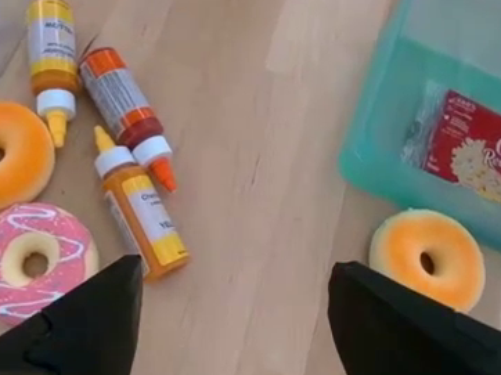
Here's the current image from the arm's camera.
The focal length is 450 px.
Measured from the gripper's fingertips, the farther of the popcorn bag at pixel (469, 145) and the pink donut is the popcorn bag.
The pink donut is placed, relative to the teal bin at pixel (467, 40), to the left in this shot.
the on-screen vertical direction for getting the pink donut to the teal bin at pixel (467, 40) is up
